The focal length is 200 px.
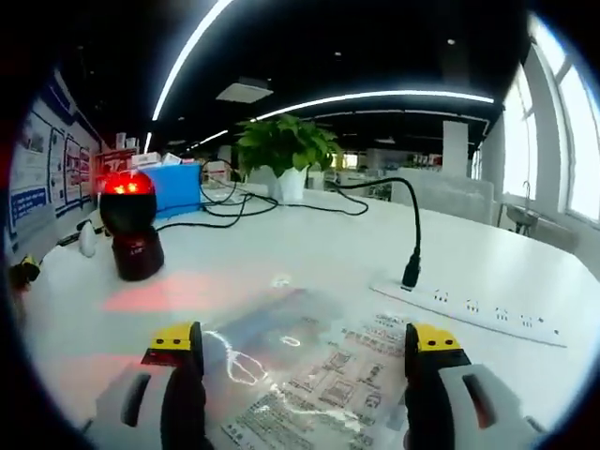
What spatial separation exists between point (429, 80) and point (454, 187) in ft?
10.418

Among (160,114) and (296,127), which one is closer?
(296,127)

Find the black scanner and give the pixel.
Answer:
[131,233]

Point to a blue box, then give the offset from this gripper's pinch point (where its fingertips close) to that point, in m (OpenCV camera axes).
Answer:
[173, 188], offset (-0.406, -0.178, 0.332)

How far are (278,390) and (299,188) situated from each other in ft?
2.213

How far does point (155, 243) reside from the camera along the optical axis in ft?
0.661

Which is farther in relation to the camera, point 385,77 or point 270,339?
point 385,77

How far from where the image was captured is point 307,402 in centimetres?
7.5

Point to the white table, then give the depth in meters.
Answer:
(309, 252), 0.294 meters

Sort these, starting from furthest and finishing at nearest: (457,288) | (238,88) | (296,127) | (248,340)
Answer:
(238,88) > (296,127) > (457,288) > (248,340)

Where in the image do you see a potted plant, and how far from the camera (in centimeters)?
[280, 146], 57.3 centimeters

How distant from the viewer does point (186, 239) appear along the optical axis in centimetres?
32.2

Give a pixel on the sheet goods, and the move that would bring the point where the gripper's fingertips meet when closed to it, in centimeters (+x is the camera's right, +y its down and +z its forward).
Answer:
(309, 380), offset (-1.2, 2.8, -3.9)

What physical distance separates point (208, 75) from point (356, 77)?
2663 mm

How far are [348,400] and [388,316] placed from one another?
94 millimetres

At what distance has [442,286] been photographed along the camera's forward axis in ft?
0.656

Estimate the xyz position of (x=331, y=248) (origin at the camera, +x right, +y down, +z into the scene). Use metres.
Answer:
(0.030, 0.027, 0.309)

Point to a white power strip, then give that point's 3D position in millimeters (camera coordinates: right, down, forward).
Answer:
(469, 305), at (174, 81, 157)

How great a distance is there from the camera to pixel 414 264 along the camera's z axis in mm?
193

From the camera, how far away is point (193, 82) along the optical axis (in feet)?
7.961

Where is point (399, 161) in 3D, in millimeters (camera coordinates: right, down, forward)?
(2425, -1936, 4881)

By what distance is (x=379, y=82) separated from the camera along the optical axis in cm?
272.2

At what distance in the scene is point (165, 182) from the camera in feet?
1.419
